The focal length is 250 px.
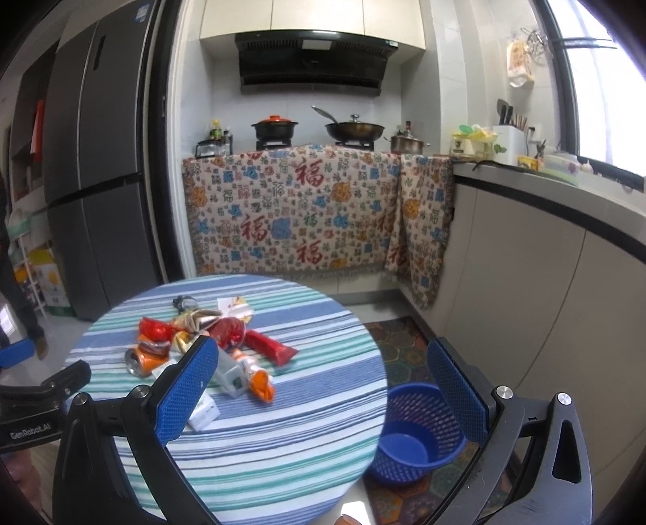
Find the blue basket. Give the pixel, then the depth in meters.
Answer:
(416,432), 0.615 meters

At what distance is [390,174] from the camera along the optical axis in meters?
1.039

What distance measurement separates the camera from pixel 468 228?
0.738 m

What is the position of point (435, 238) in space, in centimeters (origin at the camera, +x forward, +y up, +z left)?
(89.1, 11.0, -44.7)

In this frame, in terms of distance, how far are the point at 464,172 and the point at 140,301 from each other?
3.443ft

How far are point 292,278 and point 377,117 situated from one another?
122.3cm

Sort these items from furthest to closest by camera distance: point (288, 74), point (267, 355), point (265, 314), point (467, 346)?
point (288, 74) > point (467, 346) > point (265, 314) > point (267, 355)

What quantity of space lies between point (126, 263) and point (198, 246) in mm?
417

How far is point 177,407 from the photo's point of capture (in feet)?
0.223

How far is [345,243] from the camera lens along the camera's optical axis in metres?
1.151

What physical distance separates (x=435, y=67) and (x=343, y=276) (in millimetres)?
1311

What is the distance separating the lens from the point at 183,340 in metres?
0.351

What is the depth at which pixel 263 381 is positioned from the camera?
29.5 centimetres

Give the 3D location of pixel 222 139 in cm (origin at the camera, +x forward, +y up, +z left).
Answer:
(124.3, 74.2, 58.0)

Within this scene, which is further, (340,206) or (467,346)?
(340,206)

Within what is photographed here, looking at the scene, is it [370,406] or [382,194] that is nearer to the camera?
[370,406]

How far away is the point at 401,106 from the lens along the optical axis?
143.0 centimetres

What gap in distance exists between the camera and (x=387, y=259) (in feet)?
3.780
